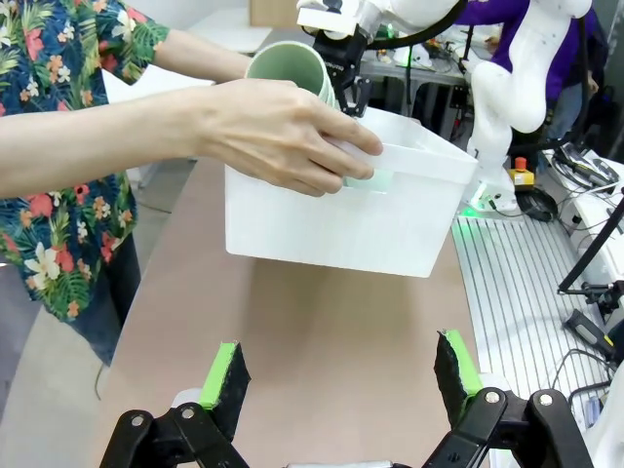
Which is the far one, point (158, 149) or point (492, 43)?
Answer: point (492, 43)
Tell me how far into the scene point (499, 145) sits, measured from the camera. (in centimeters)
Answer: ~83.3 centimetres
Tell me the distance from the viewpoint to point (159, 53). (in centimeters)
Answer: ~57.4 centimetres
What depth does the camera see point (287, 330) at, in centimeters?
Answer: ~56.2 centimetres
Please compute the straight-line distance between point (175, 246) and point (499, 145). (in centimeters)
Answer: ~83.2 centimetres
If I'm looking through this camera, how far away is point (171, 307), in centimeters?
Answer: ~57.6 centimetres
